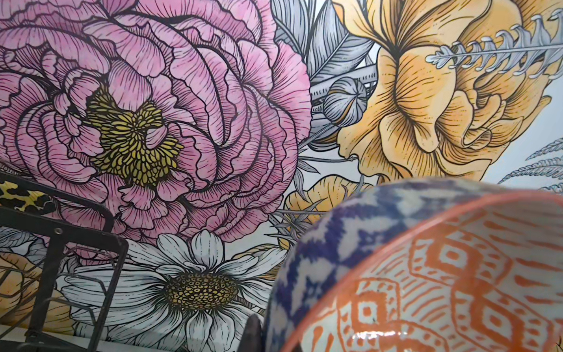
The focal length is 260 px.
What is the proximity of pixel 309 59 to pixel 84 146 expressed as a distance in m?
0.242

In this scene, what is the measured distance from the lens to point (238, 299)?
0.406 metres

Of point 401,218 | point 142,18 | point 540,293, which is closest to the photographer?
point 401,218

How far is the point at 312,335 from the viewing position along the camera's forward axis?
0.123 meters

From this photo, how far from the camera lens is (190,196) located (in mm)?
310

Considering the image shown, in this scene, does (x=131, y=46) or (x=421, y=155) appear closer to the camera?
(x=131, y=46)

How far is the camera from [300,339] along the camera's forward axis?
0.210ft

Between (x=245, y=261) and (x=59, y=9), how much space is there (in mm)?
318

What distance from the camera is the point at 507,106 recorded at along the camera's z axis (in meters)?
0.342

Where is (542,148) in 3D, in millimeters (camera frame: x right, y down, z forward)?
(359, -35, 385)

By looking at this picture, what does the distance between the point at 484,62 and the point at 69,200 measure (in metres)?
0.484

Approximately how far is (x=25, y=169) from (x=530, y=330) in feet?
1.293

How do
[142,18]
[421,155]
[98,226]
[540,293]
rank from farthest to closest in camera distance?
1. [421,155]
2. [98,226]
3. [142,18]
4. [540,293]

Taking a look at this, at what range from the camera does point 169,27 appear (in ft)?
0.762

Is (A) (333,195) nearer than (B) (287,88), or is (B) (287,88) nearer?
(B) (287,88)

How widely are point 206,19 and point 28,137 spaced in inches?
7.98

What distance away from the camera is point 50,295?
245 millimetres

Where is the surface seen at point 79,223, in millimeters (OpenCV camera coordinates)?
(-236, 52, 298)

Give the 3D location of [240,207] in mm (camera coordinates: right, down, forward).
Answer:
(-53, 37, 331)

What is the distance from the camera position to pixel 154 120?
10.39 inches

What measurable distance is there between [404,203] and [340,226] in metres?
0.016

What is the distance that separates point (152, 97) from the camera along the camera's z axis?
0.254 m

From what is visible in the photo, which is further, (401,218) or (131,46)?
(131,46)
